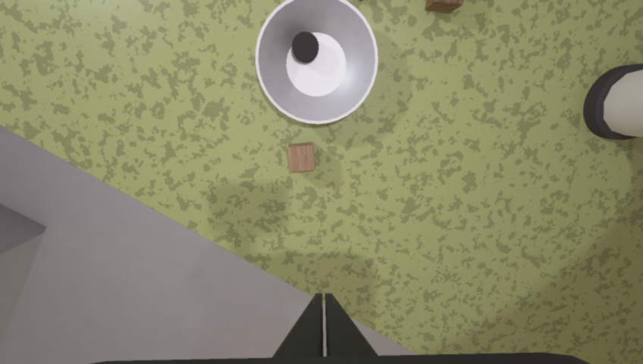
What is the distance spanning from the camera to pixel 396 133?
0.373m

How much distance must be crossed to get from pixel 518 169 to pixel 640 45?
198 millimetres

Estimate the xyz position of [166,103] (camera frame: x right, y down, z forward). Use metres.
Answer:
(-0.185, -0.093, 0.352)

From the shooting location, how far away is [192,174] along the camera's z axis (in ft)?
1.231

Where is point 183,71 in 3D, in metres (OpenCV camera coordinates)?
(-0.161, -0.128, 0.343)

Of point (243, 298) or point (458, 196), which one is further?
point (243, 298)

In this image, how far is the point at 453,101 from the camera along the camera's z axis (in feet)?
1.199

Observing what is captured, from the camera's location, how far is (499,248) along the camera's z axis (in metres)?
0.422

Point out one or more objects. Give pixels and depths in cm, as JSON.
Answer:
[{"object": "cube", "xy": [301, 157], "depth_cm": 34.5}, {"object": "bowl", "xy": [332, 67], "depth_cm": 34.5}, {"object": "cap", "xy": [305, 47], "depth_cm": 32.1}]

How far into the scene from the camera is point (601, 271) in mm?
439

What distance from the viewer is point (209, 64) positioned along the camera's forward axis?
0.342 metres

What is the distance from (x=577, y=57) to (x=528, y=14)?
0.084m

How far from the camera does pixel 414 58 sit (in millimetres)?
350

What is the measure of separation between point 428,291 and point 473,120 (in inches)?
9.84

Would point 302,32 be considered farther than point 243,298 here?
No

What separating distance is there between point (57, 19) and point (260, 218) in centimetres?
31.6

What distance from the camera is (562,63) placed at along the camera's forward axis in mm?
359
